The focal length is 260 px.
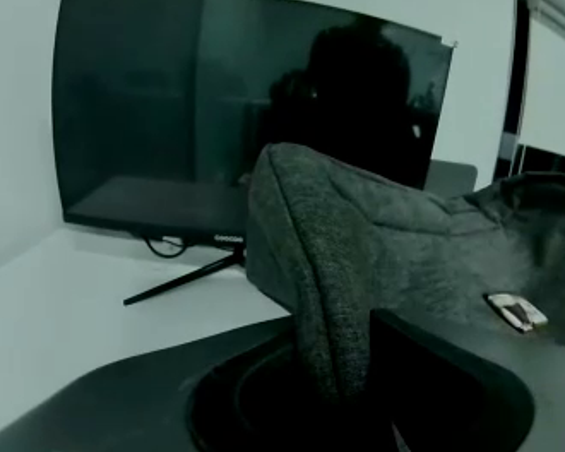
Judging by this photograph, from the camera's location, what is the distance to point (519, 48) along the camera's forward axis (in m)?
0.558

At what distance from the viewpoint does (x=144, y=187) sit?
0.383 m

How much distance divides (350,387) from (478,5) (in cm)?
101.4

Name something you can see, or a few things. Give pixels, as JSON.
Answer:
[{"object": "grey fabric", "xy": [317, 242]}]

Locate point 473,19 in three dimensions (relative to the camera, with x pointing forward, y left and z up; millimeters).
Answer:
(497, -562, 636)

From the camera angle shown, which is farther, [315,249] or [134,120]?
[134,120]

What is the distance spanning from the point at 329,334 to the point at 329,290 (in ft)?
0.051

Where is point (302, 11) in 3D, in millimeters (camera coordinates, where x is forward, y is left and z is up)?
(266, -12, 273)

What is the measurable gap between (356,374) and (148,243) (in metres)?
0.493

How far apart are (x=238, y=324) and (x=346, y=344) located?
338 millimetres

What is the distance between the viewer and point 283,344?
85 millimetres

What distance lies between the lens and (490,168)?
0.679 m

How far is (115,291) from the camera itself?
434 mm

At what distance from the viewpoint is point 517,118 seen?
65.7 centimetres

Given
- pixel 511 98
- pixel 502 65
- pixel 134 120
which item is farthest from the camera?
pixel 511 98

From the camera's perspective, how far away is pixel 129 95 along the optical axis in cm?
32.2

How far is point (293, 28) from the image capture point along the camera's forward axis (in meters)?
0.276

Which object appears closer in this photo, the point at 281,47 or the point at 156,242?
the point at 281,47
